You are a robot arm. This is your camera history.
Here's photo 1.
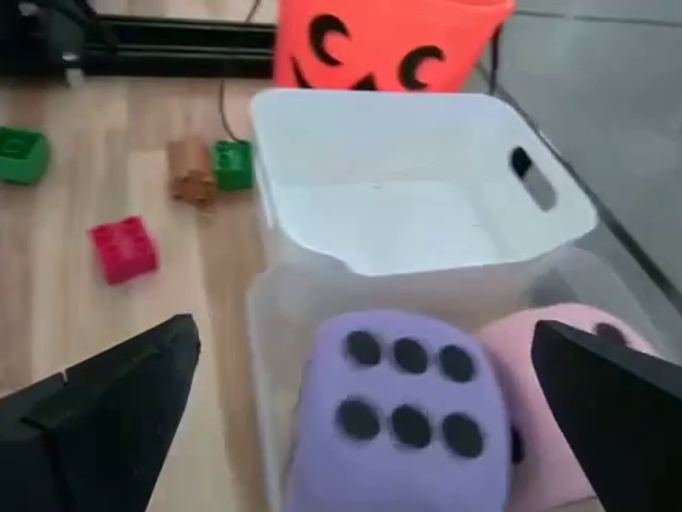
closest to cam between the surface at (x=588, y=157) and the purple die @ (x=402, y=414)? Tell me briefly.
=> The purple die @ (x=402, y=414) is nearer the lens.
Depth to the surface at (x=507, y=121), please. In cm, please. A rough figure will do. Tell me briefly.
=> Somewhere near 35 centimetres.
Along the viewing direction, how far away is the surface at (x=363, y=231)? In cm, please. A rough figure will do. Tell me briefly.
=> 34 centimetres from the camera.
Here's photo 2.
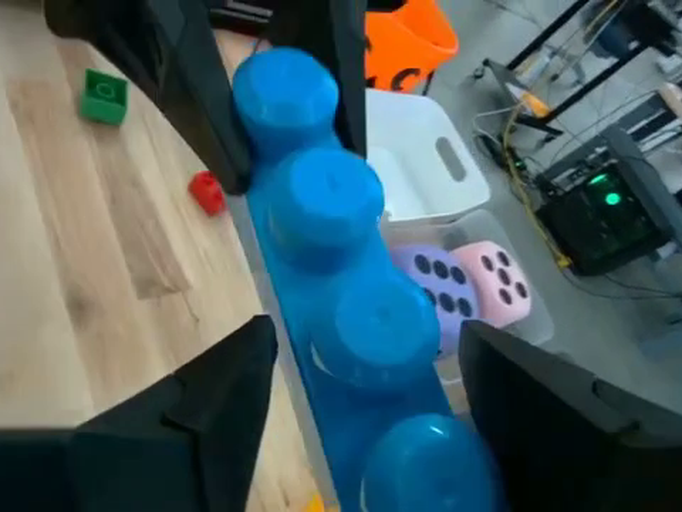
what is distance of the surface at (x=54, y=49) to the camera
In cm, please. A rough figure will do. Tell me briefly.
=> The surface at (x=54, y=49) sits about 37 centimetres away.
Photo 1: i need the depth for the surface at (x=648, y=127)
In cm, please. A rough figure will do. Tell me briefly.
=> About 254 centimetres.
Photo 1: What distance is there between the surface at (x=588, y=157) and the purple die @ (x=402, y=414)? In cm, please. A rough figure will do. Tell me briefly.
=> The distance is about 243 centimetres.
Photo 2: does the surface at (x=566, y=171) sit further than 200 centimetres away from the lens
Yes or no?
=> Yes
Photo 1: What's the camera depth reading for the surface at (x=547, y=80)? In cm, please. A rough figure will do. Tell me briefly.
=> About 269 centimetres from the camera.
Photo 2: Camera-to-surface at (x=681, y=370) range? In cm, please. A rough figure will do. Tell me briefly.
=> That's 297 centimetres.
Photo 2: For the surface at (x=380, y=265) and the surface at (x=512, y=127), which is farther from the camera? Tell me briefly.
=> The surface at (x=512, y=127) lies farther out.
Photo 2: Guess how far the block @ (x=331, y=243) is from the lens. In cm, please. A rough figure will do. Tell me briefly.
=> Roughly 10 centimetres.
